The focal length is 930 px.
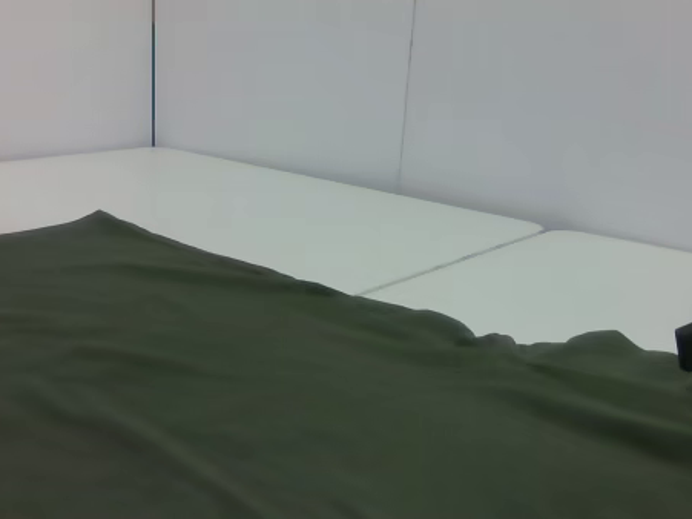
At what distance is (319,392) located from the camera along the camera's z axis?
0.51 m

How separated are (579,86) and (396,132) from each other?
210 millimetres

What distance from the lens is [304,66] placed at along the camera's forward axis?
110.1 cm

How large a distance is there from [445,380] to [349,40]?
24.19 inches

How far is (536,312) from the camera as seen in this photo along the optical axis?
68.5 centimetres

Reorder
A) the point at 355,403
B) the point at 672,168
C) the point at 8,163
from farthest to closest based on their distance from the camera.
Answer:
the point at 8,163, the point at 672,168, the point at 355,403

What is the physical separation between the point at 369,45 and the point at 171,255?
1.392 ft

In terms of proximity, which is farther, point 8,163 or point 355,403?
point 8,163

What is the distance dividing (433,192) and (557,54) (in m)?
0.20

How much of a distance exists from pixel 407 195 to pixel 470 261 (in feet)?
0.86

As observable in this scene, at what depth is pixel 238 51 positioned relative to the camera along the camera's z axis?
1147 millimetres

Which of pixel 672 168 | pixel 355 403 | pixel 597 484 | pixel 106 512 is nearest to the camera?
pixel 106 512

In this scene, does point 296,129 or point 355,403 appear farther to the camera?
point 296,129

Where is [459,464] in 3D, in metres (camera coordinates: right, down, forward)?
(0.053, 0.096, 0.439)

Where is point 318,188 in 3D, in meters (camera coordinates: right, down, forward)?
(-0.031, -0.081, 1.061)

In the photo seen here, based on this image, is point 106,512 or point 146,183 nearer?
point 106,512

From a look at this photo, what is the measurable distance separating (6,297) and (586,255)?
1.647 ft

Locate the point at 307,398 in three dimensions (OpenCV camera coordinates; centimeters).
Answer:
(-2.0, 7.5, 49.7)

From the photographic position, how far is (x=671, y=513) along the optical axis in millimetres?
412

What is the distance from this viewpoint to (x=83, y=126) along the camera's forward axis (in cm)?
115.4

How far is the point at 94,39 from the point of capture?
113.7 centimetres

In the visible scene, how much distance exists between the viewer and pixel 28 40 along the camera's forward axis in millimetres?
1067

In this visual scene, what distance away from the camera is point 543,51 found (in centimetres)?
94.0
